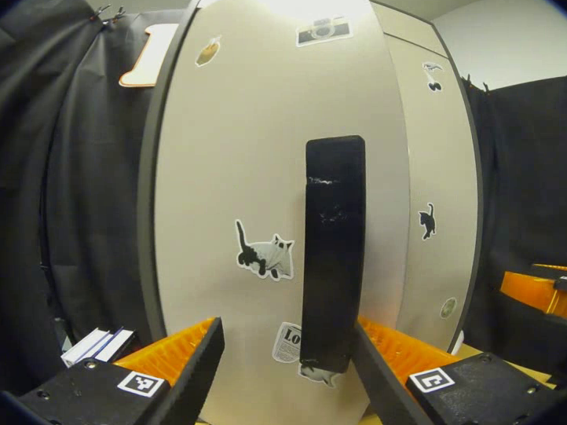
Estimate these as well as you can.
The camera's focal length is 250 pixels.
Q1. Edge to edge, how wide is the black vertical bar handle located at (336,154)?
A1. Just about 3.0 centimeters.

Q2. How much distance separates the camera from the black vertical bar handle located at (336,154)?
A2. Around 12.0 centimeters.

